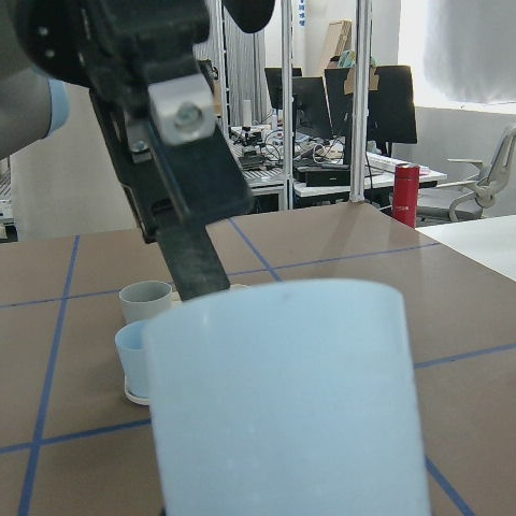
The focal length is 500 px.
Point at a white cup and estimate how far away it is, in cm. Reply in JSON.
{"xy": [284, 392], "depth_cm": 10.0}
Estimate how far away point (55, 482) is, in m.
0.51
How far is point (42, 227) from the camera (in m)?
1.81
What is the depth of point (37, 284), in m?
1.00
